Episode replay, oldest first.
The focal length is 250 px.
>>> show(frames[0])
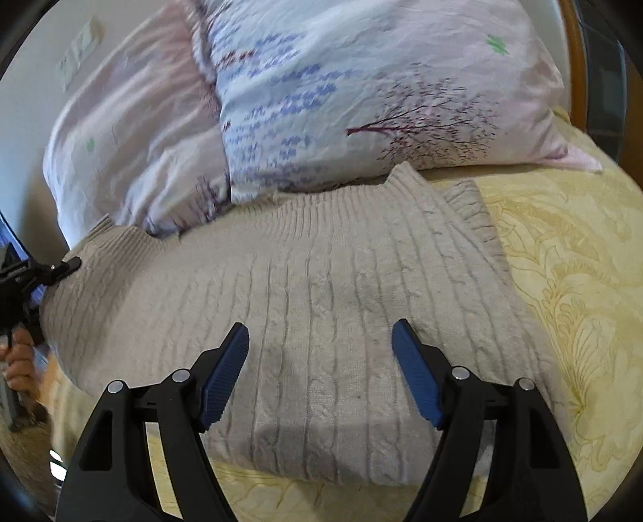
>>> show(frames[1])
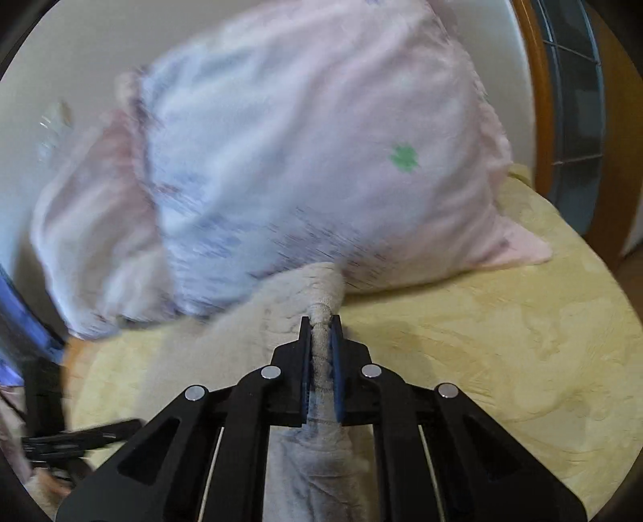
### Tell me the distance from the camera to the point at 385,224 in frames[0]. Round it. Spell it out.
seventeen centimetres

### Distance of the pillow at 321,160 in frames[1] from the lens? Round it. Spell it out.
eighteen centimetres

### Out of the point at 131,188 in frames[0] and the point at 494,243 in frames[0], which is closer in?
the point at 494,243 in frames[0]

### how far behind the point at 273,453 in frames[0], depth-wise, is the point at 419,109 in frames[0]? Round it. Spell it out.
eight centimetres

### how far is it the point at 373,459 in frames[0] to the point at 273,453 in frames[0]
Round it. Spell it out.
four centimetres

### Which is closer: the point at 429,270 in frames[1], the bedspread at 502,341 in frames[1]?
the bedspread at 502,341 in frames[1]

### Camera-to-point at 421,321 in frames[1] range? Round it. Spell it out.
twenty-one centimetres

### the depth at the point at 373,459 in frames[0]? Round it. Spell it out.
eight centimetres

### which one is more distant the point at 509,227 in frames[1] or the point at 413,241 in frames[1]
the point at 509,227 in frames[1]

